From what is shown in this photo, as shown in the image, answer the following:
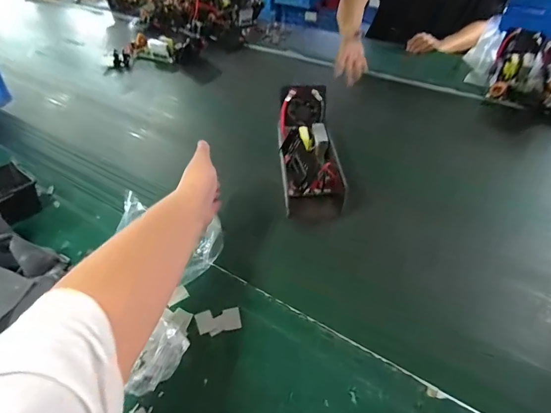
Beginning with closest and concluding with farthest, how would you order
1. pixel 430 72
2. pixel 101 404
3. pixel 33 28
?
pixel 101 404
pixel 430 72
pixel 33 28

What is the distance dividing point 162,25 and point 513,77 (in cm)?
123.4

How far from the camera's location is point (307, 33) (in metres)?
1.46

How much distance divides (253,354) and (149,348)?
12.6 centimetres

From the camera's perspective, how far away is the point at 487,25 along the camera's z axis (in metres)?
1.20

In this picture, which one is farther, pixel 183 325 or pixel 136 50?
pixel 136 50

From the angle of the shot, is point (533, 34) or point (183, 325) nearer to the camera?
point (183, 325)

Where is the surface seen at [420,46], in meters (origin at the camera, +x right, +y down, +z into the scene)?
(0.472, -0.518, 1.208)

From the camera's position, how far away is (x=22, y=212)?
0.67 m

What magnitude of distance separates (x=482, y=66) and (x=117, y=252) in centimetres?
111.9

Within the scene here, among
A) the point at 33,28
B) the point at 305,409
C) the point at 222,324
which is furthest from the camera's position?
the point at 33,28

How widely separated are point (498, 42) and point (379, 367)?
1.09 metres

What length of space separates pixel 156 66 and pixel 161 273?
1.01 m

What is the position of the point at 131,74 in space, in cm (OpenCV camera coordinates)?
(-48.6, -44.6, 125.6)

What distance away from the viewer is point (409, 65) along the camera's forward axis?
4.371 feet

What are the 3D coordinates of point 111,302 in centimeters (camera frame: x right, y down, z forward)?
(-15.0, 8.7, 33.9)

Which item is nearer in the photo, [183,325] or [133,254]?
[133,254]

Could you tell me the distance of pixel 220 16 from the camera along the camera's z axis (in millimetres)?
1473

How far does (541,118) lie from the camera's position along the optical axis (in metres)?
0.98

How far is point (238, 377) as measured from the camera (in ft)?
1.50

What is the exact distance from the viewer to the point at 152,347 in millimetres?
452

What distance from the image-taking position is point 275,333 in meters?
0.48

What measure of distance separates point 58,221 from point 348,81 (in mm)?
720
